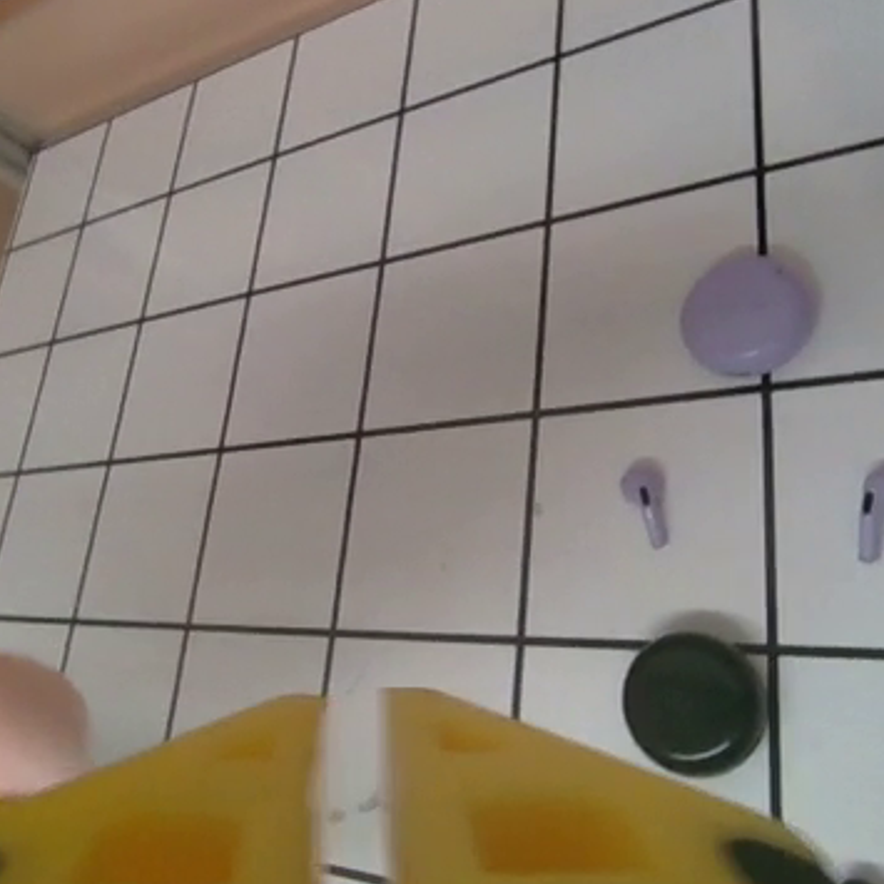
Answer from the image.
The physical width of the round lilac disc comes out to 4.7 centimetres.
